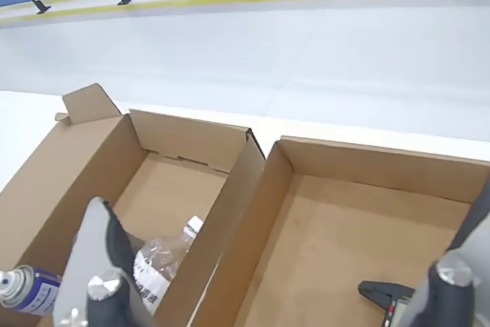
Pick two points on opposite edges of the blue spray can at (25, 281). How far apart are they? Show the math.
Real size ≈ 4.6 cm
Edge pixels: (17, 311), (30, 265)
Size in pixels = √((30 - 17)² + (311 - 265)²) = 48 px
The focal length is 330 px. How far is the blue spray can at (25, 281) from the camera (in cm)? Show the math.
Distance from the camera = focal length × real size / size in pixels = 330 × 4.6 / 48 = 31.6 cm
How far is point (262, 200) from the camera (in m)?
0.351
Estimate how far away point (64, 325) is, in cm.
8.0
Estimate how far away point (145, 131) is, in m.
0.466
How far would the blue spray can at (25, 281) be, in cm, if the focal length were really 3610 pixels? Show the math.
Distance from the camera = focal length × real size / size in pixels = 3610 × 4.6 / 48 = 346.0 cm
